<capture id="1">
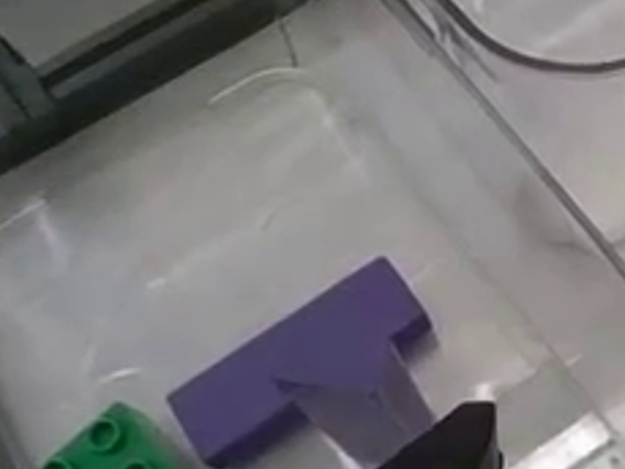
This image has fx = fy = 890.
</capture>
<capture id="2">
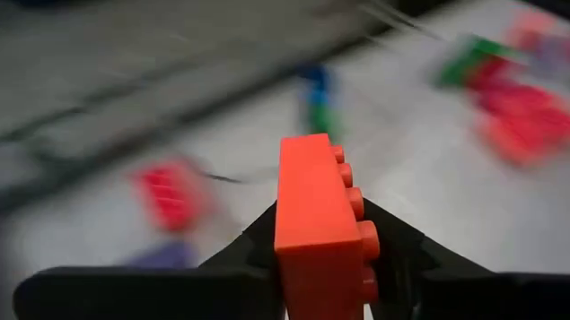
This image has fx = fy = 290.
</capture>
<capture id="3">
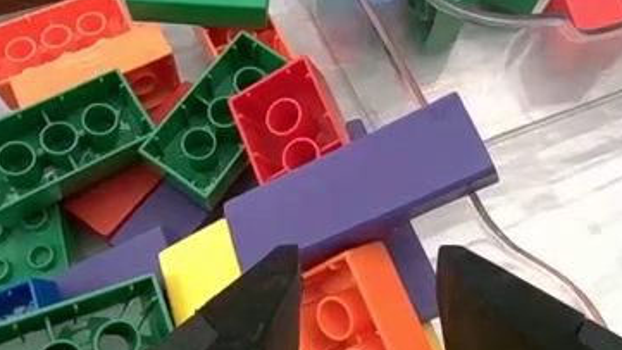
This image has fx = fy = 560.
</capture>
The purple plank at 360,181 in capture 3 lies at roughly 15.3 centimetres from the camera.
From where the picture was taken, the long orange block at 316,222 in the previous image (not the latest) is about 6.7 centimetres away.
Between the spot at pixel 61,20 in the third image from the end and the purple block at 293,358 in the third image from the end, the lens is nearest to the purple block at 293,358 in the third image from the end.
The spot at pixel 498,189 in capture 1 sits 29.1 centimetres from the camera.
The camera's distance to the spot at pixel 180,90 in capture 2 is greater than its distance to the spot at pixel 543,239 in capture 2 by 9.9 centimetres.
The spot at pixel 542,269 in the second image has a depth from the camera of 25.8 centimetres.
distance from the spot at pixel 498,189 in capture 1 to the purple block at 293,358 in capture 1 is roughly 8.9 centimetres
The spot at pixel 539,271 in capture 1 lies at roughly 27.4 centimetres from the camera.
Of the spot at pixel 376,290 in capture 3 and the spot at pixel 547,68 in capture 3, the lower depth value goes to the spot at pixel 376,290 in capture 3.
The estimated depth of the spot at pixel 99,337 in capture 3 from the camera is 15.9 centimetres.
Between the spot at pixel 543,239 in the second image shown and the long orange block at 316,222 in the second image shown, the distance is 32.4 centimetres.
